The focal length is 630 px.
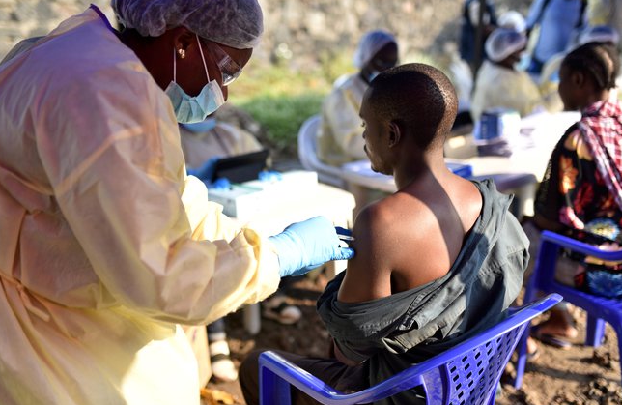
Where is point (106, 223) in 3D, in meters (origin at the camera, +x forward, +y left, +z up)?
(1.20, 0.39, -0.04)

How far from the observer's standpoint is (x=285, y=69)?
994cm

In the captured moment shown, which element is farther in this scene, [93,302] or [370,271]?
[370,271]

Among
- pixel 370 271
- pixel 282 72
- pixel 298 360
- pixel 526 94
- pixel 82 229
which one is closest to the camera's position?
pixel 82 229

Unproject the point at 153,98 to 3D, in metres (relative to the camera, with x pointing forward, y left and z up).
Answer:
(1.26, 0.32, 0.21)

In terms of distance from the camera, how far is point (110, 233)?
3.94ft

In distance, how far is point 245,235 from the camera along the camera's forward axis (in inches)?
55.7

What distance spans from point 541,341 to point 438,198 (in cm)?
201

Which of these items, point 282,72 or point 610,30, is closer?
point 610,30

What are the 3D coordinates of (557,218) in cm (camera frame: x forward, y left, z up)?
(285, -111, -7)

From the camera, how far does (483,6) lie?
251 inches

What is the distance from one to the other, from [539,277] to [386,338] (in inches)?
59.5

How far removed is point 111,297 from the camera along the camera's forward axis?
1.37 metres

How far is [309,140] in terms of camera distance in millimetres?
4791

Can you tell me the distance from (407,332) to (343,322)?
174mm

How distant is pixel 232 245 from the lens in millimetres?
1368

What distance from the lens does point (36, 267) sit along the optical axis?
133 centimetres

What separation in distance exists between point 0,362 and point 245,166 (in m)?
1.62

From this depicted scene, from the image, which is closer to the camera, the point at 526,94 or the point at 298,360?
the point at 298,360

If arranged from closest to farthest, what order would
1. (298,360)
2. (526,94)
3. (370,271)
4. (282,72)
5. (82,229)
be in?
(82,229) → (370,271) → (298,360) → (526,94) → (282,72)

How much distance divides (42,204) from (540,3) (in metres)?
8.24

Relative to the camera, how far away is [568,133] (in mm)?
2725

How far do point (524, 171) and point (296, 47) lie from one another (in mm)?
7395
